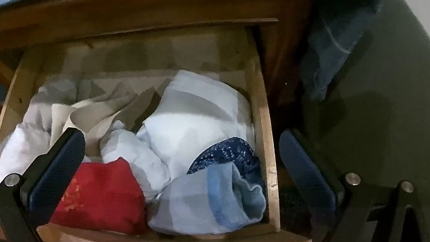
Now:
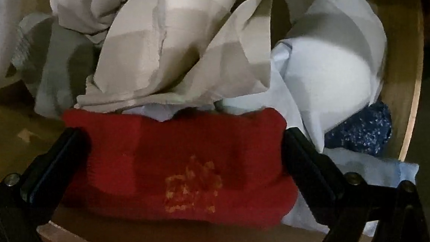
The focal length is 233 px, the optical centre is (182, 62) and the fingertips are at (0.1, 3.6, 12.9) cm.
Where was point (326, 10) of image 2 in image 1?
[167, 95]
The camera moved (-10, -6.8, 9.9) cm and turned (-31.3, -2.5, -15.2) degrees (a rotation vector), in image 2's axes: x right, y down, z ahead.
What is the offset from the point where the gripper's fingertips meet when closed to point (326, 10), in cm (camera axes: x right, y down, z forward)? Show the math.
In image 1: (167, 95)
Lens distortion: too large to triangulate
Depth by eye: about 13.7 cm
Right of the camera: about 10.1 cm
Down from the camera: about -3.6 cm
Offset = (right, down, depth) - fingertips = (10.1, -3.6, 13.7) - (0.1, 3.6, 12.9) = (10.0, -7.2, 0.8) cm
Between the fingers? no
